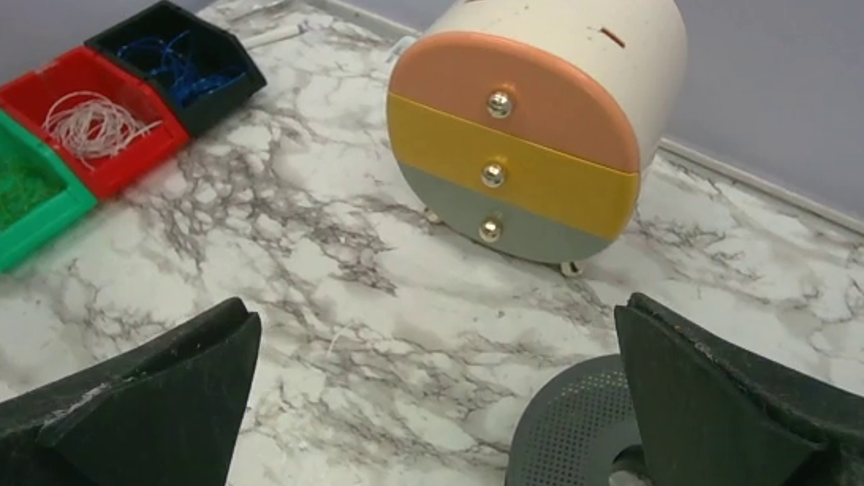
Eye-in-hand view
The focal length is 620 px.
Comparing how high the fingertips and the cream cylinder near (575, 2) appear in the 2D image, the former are lower.
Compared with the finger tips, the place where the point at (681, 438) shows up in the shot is lower.
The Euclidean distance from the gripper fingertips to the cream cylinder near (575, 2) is 0.397 meters.
